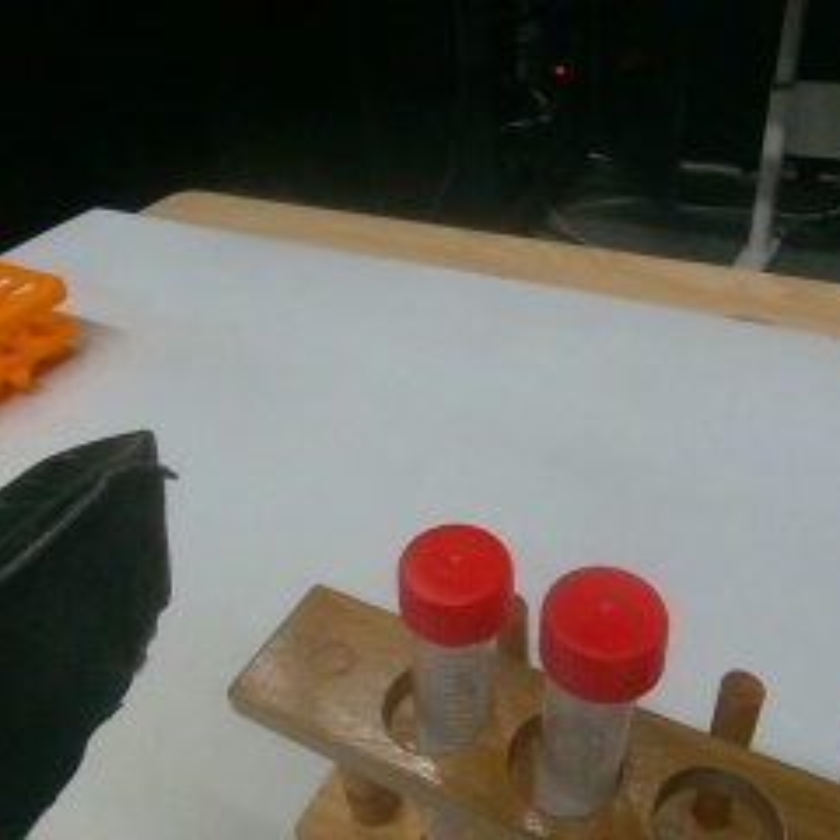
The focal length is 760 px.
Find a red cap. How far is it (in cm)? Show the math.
Pixel: (603, 621)
Opposite edges: (603, 568), (603, 701)
Size in pixels = 701 − 568 = 133 px
Real size ≈ 2.1 cm
Depth = focal length × real size ÷ size in pixels = 760 × 2.1 ÷ 133 = 12.0 cm
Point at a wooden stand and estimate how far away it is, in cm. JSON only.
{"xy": [320, 687], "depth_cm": 16.9}
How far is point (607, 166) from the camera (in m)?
2.244
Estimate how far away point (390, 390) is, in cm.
40.5
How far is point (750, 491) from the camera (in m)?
0.322
